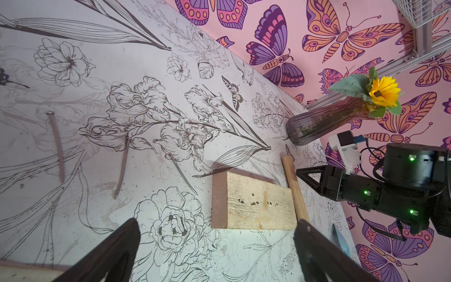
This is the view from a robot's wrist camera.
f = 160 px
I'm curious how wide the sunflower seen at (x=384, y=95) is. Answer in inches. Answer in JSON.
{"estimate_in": 2.7}
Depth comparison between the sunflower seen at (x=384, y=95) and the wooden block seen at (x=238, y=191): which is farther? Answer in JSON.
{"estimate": "sunflower"}
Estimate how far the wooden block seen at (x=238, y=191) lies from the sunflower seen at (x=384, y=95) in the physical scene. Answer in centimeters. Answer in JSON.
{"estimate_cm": 40.9}
